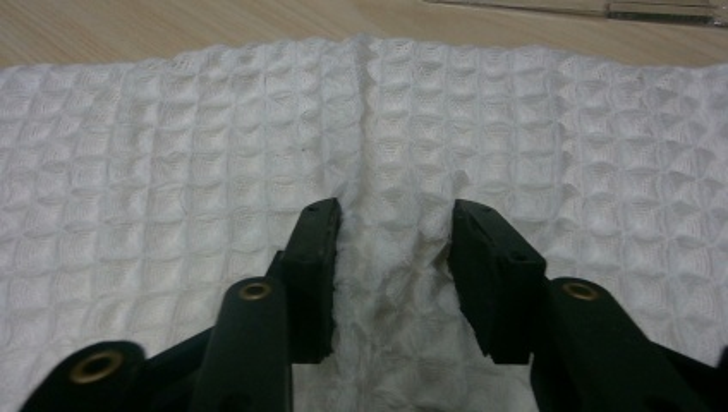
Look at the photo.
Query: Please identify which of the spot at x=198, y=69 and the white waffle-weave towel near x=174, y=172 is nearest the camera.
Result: the white waffle-weave towel near x=174, y=172
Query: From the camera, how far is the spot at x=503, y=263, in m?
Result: 0.071 metres
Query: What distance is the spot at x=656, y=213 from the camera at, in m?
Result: 0.109 metres
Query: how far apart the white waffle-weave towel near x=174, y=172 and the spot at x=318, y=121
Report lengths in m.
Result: 0.047 metres
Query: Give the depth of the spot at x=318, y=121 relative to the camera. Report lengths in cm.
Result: 12.1 centimetres
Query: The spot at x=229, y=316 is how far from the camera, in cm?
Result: 6.2 centimetres
